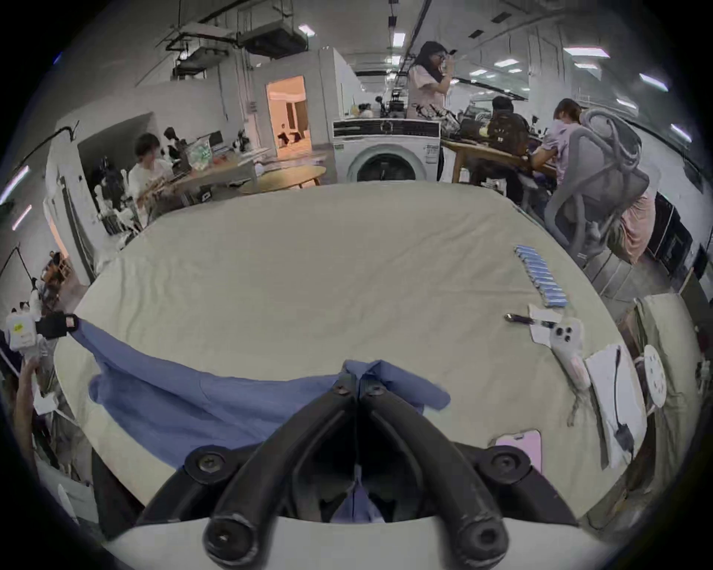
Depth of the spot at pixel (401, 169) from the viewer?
1.081 metres
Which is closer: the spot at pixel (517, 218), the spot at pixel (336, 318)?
The spot at pixel (336, 318)
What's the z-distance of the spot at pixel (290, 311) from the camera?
0.345 metres
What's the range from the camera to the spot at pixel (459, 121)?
0.994 metres
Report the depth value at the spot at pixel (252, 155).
0.974 metres
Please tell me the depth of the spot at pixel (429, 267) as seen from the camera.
0.405 metres
